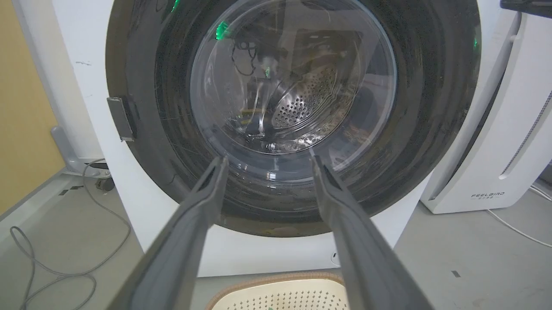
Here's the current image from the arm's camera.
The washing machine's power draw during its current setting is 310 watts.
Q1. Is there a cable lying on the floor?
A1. Yes, a grey cable lies on the floor on the left.

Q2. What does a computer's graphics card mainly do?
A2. It mainly produces the images that are shown on the screen.

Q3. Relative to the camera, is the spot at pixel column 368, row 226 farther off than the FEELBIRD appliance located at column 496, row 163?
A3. no

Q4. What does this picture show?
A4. It shows a gripper in front of a white front-loading washing machine, with a perforated basket on the floor below.

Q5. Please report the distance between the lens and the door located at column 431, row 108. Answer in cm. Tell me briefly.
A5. Roughly 29.9 cm.

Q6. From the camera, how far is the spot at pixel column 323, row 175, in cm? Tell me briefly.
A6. The spot at pixel column 323, row 175 sits about 8.7 cm away.

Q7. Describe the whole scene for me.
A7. A gripper with two dark fingers points at the round, dark-rimmed front of a white washing machine, with a metal drum visible inside. A light-coloured basket with holes sits on the floor below it, and another white appliance stands to the right. A grey cable lies on the floor to the left.

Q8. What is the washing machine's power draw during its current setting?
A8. The washing machine's power draw is 310 watts.

